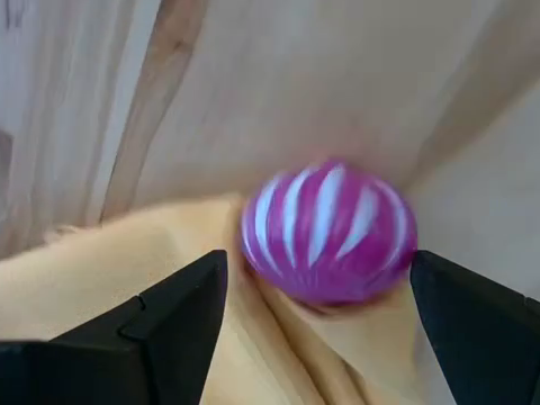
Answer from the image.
Q1. Gripper frame: the magenta striped onion's up/down offset from the tool axis? A rough figure will do. Answer in a sentence.
A1. In the end effector's frame, the magenta striped onion's up/down displacement from the approach line is 14 mm up.

